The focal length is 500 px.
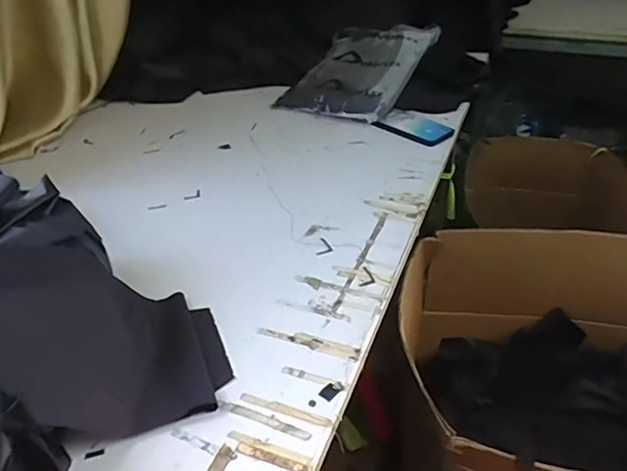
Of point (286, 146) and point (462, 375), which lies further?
point (462, 375)

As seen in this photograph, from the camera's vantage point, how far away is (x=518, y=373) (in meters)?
1.031

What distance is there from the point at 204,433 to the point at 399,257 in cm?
34.7

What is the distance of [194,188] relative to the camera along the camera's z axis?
2.791ft

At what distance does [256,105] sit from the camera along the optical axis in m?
1.116

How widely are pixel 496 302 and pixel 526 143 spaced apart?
0.562 meters

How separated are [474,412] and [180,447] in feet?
2.464

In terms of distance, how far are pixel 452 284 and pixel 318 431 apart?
65.4cm

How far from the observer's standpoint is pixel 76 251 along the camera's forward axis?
21.34 inches

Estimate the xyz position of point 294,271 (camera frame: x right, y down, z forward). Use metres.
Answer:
(-0.025, 0.049, 0.680)

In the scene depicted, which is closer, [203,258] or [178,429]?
[178,429]

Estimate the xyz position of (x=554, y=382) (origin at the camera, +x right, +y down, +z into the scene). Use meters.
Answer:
(0.483, 0.295, 1.007)

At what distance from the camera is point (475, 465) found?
64.9 centimetres

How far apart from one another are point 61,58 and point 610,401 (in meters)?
1.237

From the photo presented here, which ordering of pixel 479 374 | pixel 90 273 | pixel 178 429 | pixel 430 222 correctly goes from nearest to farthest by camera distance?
1. pixel 178 429
2. pixel 90 273
3. pixel 479 374
4. pixel 430 222

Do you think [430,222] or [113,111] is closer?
[113,111]

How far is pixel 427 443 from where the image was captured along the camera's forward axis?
1.056m

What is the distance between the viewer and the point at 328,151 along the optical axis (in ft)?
3.085

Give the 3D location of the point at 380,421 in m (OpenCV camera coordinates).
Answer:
(0.143, 0.397, 1.073)

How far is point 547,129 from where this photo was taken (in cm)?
201.4

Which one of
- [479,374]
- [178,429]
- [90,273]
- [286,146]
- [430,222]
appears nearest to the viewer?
[178,429]

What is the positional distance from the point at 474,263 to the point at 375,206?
0.350 metres

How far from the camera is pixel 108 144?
1008mm
